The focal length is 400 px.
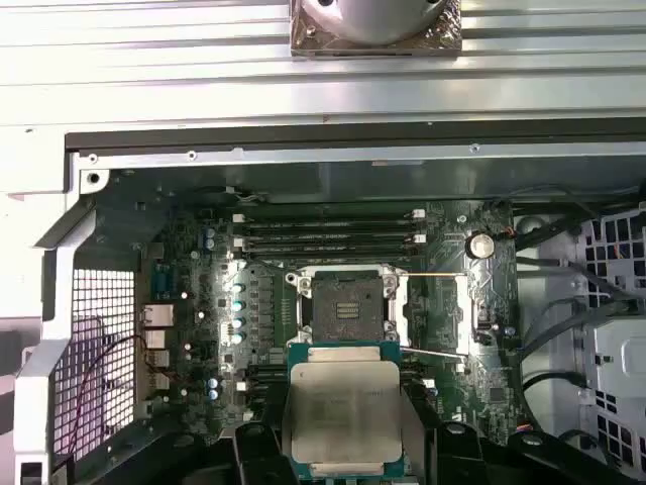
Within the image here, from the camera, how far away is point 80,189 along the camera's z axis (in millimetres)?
199

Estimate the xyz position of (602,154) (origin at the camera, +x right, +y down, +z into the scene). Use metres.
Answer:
(0.136, -0.045, 0.191)

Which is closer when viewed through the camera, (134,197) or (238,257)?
(134,197)

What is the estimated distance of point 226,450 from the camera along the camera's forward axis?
0.346 feet

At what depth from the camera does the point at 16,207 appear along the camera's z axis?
7.82 inches

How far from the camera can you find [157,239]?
32.1 cm

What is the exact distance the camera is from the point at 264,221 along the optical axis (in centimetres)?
34.1

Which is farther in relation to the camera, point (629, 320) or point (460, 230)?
point (460, 230)

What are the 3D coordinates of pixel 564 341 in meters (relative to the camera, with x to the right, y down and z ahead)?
(0.211, 0.081, 0.342)

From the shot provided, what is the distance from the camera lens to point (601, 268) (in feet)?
1.052

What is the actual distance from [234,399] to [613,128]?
1.005ft

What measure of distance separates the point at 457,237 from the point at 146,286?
259 millimetres

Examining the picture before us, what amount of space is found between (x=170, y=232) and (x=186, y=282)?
45mm

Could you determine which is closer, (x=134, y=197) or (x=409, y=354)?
(x=134, y=197)

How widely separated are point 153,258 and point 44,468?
16.1cm

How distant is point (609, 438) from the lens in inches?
12.43

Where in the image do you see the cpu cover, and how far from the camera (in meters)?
(436, 308), 0.334 meters

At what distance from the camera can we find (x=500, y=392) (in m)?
0.327
